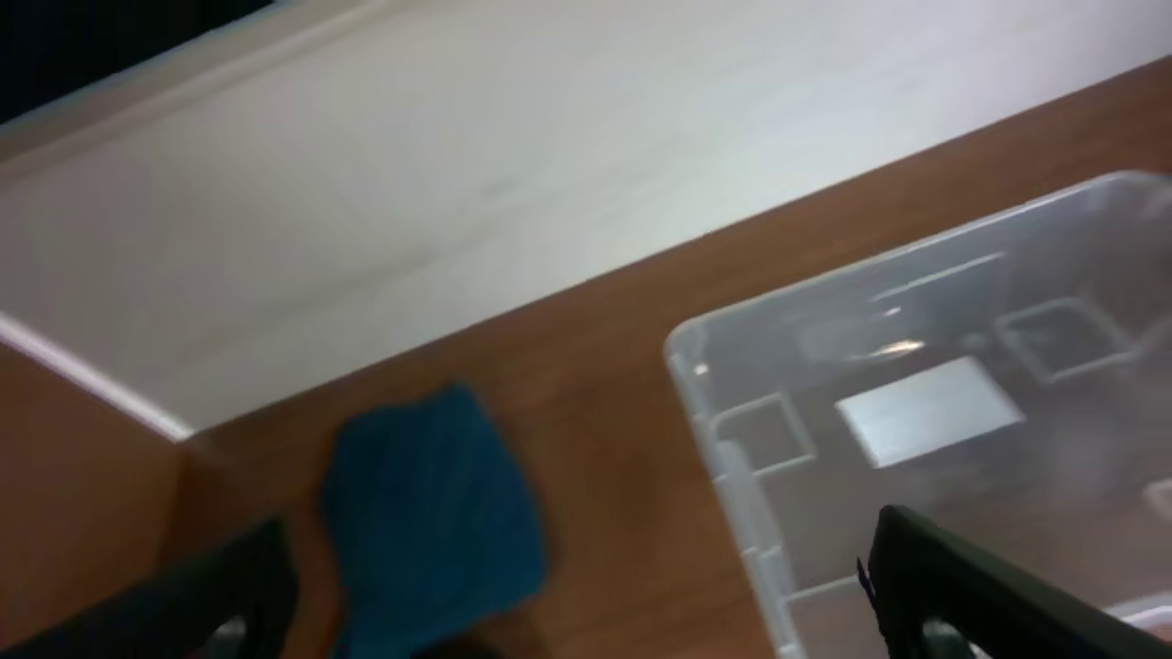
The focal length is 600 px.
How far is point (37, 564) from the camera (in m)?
0.55
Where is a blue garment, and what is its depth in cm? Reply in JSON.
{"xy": [429, 509], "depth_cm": 55.2}
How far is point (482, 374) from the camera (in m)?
0.70
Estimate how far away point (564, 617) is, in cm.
50.2
